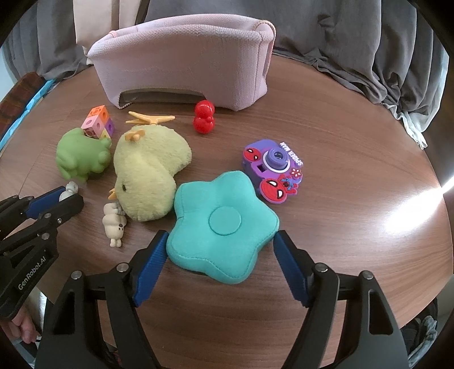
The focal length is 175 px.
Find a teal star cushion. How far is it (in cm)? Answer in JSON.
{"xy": [224, 222], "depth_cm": 10.9}
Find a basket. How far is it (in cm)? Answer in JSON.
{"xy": [184, 57], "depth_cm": 13.8}
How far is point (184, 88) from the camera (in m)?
0.178
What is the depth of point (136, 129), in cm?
11.8
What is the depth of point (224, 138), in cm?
18.2
